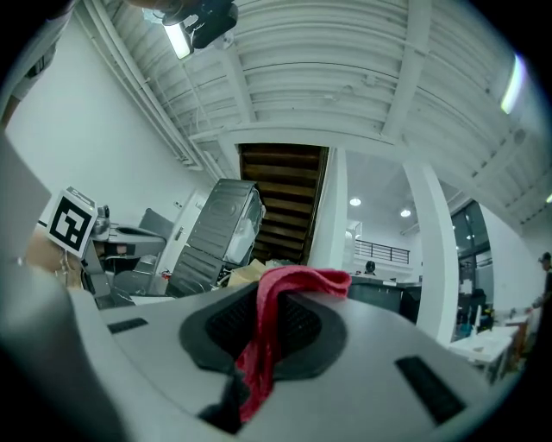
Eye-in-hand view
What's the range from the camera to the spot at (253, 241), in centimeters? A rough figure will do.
145 centimeters

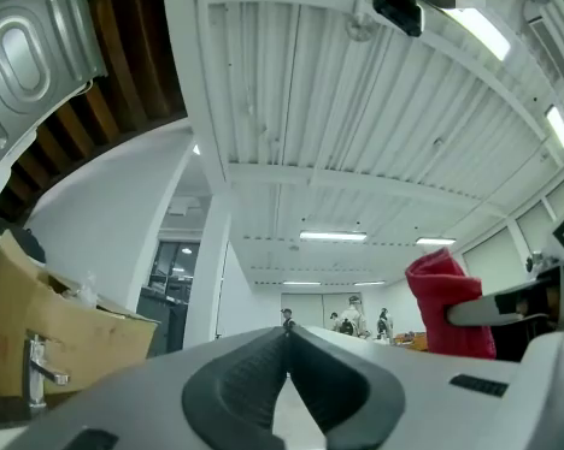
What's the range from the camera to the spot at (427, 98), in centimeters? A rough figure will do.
134 centimeters

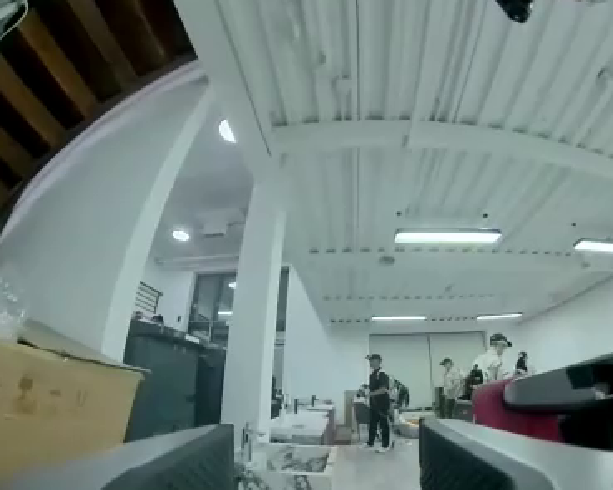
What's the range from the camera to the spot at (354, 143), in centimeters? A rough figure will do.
181 centimeters

